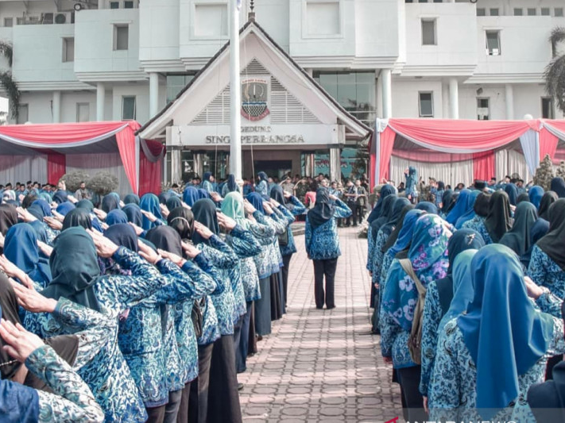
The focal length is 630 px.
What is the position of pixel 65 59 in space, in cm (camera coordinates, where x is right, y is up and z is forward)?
(-1044, 730, 3021)

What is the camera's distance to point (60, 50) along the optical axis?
98.8ft

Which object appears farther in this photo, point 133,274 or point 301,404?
point 301,404

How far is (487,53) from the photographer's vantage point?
97.7ft

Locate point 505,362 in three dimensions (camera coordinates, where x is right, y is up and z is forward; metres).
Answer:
(0.90, -0.61, 2.53)

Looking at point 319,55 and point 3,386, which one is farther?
point 319,55

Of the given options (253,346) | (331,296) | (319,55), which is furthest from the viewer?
(319,55)

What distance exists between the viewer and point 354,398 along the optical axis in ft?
17.6

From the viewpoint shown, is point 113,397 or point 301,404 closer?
point 113,397

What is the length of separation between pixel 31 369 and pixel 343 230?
17.8m

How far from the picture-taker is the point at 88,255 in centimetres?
293

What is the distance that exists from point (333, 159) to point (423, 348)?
16.2 metres

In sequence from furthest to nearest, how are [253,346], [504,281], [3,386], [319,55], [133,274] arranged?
[319,55] > [253,346] > [133,274] > [504,281] > [3,386]

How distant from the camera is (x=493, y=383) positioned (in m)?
2.56

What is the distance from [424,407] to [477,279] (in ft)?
3.25

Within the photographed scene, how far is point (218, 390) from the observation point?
450 centimetres

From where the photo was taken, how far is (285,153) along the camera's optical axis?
78.3ft

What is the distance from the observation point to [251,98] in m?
19.7

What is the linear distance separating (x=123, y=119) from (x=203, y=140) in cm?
1158

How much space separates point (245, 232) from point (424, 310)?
199 centimetres

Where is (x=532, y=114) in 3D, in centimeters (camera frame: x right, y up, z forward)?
(1201, 465, 3035)

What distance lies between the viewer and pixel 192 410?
4330mm

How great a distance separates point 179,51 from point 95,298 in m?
24.7
